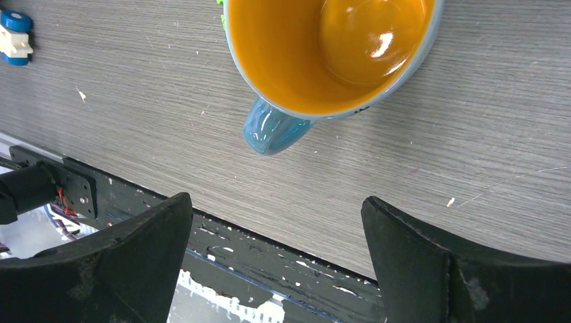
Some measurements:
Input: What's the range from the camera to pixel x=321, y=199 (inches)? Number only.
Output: 10.5
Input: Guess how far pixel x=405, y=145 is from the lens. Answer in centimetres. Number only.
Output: 22.0
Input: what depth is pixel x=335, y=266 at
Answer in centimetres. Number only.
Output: 28.6
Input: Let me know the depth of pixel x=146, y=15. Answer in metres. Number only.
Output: 0.284
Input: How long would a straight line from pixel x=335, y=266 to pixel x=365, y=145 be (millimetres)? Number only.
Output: 128
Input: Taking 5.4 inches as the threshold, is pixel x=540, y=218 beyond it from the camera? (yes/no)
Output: Yes
